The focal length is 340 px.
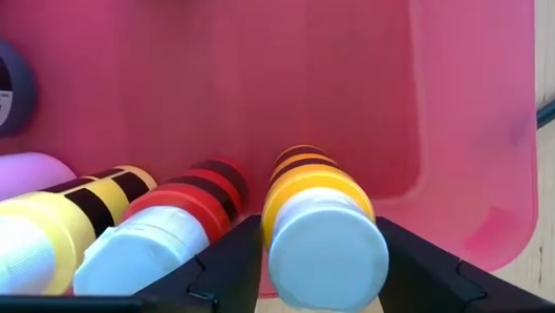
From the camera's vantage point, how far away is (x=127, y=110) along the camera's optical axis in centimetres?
17.1

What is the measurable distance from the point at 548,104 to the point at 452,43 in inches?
2.27

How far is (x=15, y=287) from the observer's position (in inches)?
3.19

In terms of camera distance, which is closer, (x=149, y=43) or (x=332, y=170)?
(x=332, y=170)

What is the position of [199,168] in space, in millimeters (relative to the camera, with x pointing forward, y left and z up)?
(142, 32, -5)

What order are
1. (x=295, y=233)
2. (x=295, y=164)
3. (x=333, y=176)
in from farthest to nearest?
1. (x=295, y=164)
2. (x=333, y=176)
3. (x=295, y=233)

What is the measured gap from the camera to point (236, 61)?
0.548 feet

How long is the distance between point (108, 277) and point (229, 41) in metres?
0.12

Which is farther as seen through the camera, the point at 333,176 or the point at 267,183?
the point at 267,183

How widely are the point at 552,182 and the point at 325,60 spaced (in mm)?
133

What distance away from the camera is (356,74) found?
16.7cm

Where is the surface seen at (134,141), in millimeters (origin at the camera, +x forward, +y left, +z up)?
(173, 72, 8)

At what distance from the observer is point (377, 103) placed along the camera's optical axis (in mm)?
169

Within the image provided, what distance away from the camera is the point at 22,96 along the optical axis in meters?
0.16

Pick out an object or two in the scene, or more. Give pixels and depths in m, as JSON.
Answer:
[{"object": "pink-red tray", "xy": [448, 116], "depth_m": 0.169}]

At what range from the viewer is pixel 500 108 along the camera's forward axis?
168mm

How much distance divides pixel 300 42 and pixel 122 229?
122 millimetres

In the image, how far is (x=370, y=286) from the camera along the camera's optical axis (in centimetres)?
7.3
